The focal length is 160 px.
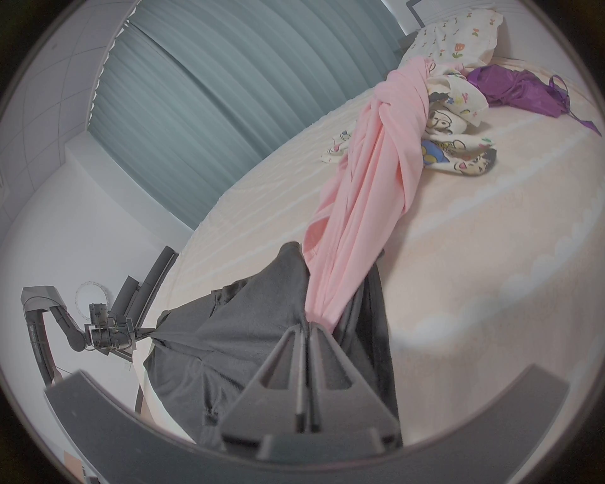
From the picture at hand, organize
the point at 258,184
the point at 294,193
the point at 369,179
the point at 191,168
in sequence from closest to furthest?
1. the point at 369,179
2. the point at 294,193
3. the point at 258,184
4. the point at 191,168

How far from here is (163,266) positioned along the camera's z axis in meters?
1.761

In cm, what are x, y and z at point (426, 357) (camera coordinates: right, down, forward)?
(7.1, 6.6, 6.7)

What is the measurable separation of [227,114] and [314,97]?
0.769 meters

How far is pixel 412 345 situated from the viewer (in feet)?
0.252

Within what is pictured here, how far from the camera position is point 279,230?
25.2 centimetres

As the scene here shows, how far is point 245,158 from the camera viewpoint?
4.801 feet

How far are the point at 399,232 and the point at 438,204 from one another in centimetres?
4.6

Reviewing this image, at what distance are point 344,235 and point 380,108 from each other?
0.120 metres

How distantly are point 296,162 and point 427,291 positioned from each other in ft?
1.541

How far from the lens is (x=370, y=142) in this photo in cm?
10.4

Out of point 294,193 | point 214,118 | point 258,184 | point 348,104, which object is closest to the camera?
point 294,193

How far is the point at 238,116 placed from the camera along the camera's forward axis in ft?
3.802

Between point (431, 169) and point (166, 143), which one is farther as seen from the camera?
point (166, 143)

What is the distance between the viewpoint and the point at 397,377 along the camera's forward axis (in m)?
0.070

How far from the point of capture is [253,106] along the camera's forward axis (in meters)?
1.100

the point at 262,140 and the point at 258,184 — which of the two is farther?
the point at 262,140

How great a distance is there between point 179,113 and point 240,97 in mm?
680

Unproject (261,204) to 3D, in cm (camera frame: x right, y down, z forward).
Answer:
(-10.4, -9.7, 40.7)

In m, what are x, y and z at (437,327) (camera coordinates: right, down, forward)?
(0.081, 0.051, 0.073)

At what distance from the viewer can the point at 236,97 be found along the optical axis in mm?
1033

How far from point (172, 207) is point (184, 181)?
571mm

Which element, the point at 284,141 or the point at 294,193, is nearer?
the point at 294,193
